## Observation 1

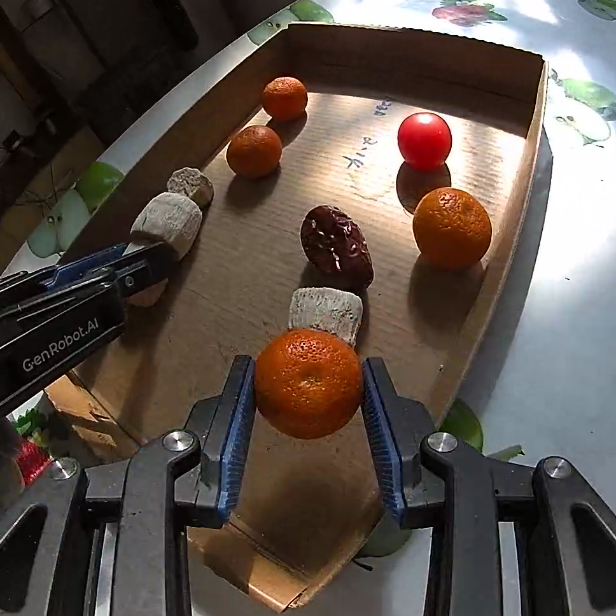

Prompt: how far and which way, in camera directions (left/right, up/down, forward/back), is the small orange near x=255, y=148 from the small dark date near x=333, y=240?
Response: left 4.0cm; up 5.6cm; forward 5.2cm

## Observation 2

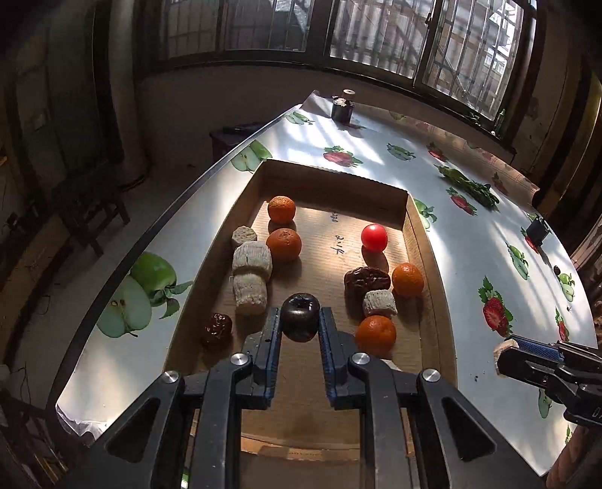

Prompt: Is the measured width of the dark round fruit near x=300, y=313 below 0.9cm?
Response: no

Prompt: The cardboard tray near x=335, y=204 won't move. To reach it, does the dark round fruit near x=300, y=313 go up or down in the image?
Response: up

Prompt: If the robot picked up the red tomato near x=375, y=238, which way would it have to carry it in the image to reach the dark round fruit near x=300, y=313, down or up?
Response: down

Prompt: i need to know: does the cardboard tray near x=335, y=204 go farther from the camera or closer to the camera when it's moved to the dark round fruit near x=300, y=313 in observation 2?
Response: closer

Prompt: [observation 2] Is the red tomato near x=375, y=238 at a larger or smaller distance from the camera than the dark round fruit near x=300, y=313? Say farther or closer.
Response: farther

